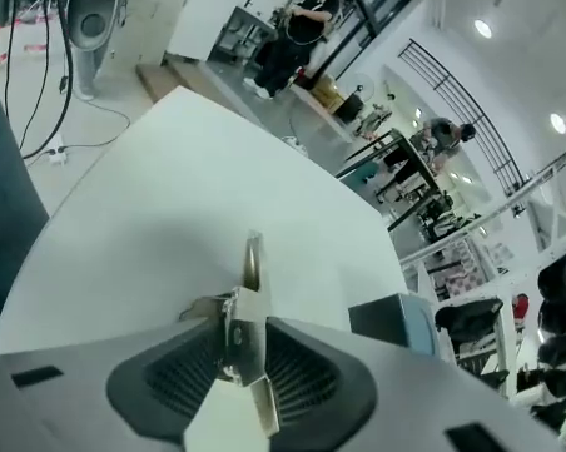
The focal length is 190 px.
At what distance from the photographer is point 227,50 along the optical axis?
1.824m

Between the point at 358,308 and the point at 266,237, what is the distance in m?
0.153

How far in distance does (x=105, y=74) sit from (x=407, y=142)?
260.2 cm

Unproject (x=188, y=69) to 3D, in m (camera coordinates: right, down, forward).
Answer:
(-0.854, -1.561, 1.374)

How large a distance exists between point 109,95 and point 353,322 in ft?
6.120

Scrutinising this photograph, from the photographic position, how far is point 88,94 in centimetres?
71.9

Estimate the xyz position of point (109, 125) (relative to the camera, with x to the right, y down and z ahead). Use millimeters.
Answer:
(-1083, -662, 805)

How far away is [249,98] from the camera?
1769mm

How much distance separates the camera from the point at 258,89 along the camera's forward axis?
1.882 metres

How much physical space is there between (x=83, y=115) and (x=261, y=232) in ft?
4.956

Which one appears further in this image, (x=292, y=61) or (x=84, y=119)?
(x=292, y=61)

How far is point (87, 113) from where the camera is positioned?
2.335 feet

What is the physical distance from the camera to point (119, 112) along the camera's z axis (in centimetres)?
88.3

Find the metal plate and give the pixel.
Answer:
(253,263)

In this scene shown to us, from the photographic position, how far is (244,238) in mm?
198

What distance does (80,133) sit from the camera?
658 millimetres
